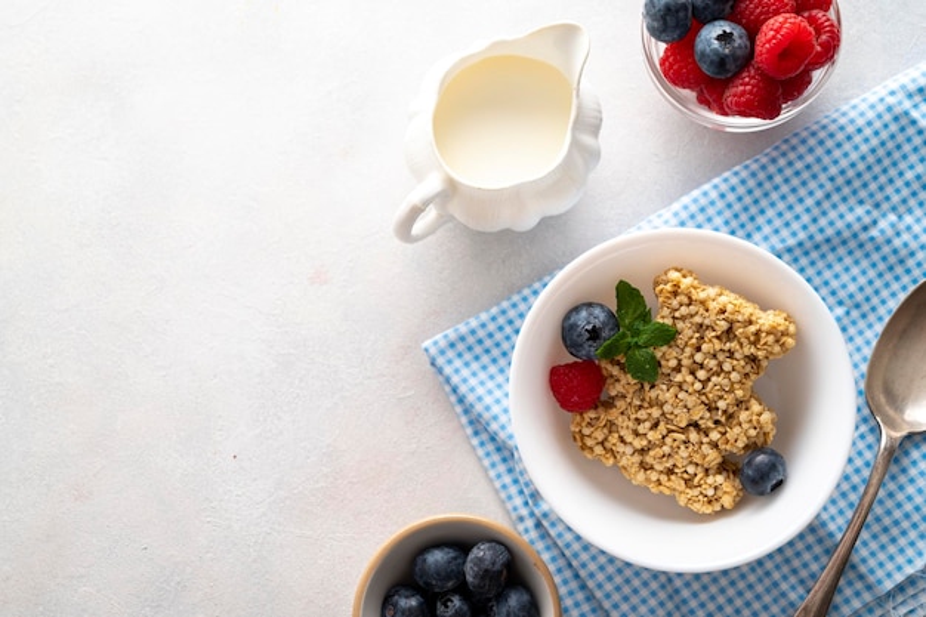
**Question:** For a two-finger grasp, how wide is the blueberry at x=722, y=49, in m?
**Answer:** 0.021 m

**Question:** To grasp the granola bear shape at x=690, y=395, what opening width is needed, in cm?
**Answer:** 7.8 cm

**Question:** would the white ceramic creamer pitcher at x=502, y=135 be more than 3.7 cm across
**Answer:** Yes

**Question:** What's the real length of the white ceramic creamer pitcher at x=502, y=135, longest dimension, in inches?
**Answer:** 4.2 in

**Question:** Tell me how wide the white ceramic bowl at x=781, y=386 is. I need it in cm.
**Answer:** 12.8 cm

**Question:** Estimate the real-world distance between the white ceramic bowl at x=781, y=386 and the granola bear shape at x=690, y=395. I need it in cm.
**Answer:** 4.7 cm

